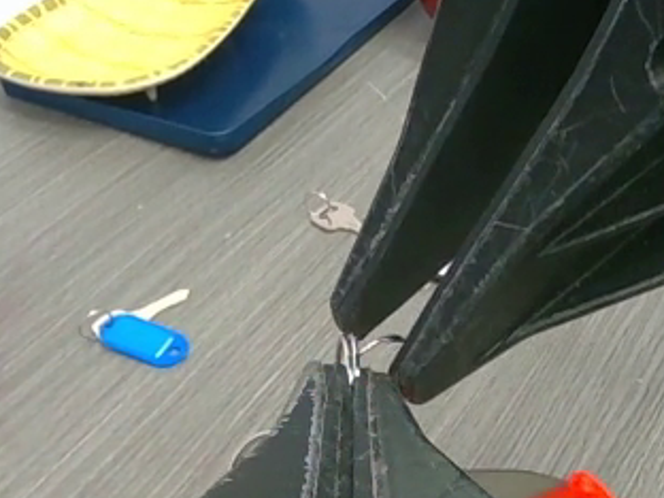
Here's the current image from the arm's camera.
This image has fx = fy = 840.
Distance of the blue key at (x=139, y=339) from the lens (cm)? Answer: 41.8 centimeters
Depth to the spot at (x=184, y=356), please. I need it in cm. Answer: 41.3 centimeters
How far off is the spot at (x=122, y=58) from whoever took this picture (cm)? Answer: 63.4 centimeters
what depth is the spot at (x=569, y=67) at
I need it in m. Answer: 0.167 meters
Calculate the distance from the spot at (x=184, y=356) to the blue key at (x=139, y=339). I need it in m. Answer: 0.025 meters
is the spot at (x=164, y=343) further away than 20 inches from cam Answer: no
